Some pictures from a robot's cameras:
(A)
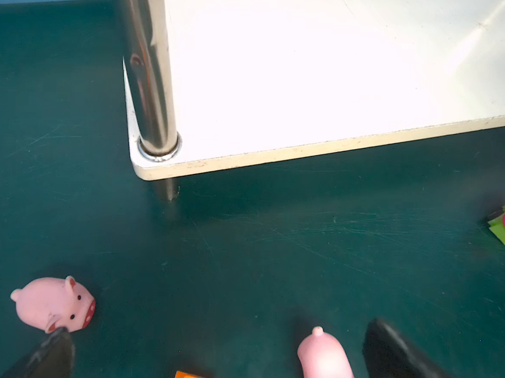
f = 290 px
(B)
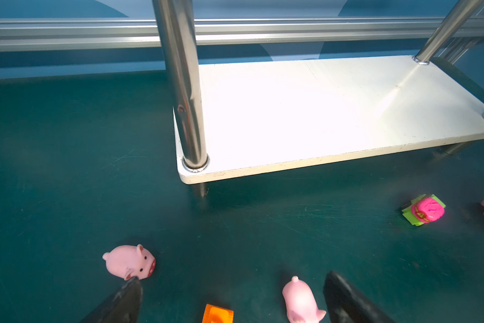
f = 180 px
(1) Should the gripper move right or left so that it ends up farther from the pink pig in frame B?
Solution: Right.
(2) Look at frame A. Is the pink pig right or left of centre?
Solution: Left.
